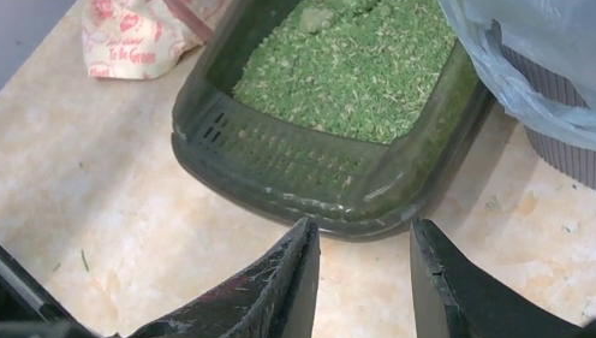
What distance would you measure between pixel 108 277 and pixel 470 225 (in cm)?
34.3

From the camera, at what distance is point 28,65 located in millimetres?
743

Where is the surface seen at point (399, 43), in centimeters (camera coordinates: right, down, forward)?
(9.5, -11.7, 47.7)

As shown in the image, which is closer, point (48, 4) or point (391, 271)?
point (391, 271)

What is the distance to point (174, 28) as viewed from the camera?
0.581 metres

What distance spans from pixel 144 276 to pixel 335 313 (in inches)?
7.71

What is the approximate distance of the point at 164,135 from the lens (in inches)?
22.58

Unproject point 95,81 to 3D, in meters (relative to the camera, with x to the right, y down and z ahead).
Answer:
(-0.240, -0.106, 0.665)

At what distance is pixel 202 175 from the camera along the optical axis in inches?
17.08

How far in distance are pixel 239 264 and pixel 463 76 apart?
0.249 meters

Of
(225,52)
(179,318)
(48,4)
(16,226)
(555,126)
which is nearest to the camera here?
(179,318)

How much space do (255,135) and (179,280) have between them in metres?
0.157

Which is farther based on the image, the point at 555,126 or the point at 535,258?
the point at 535,258

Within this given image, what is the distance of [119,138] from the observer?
1.974 feet

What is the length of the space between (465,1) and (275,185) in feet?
0.619

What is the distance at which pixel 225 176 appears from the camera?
417 mm

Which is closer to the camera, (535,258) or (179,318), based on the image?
(179,318)

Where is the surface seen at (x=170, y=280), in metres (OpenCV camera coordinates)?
(-0.112, 0.100, 0.491)

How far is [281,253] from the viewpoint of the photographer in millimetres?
114

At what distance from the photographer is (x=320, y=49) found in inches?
19.81

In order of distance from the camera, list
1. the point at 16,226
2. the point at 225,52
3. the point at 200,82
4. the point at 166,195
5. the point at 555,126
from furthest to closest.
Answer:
the point at 16,226 → the point at 166,195 → the point at 225,52 → the point at 200,82 → the point at 555,126

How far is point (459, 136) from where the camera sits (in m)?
0.354

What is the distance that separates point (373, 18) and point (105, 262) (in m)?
0.350
